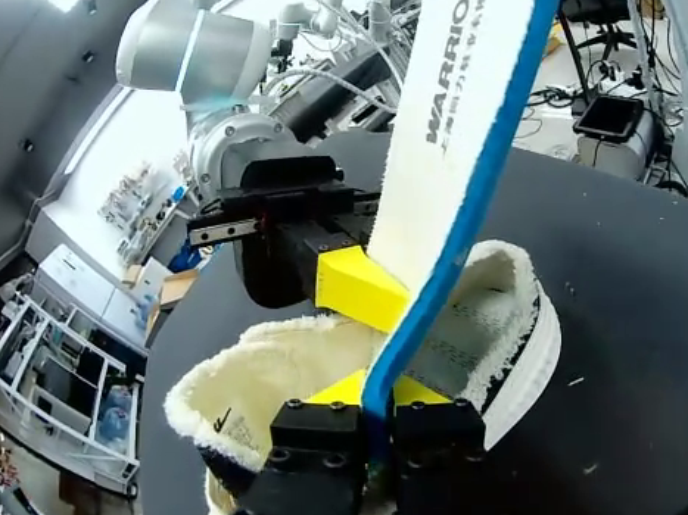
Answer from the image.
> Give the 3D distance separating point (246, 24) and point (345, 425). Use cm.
31.8 cm
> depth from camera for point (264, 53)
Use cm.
24.2 cm
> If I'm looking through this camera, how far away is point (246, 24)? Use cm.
22.3 cm
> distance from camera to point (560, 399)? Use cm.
11.1 cm
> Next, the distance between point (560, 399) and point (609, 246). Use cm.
9.5 cm
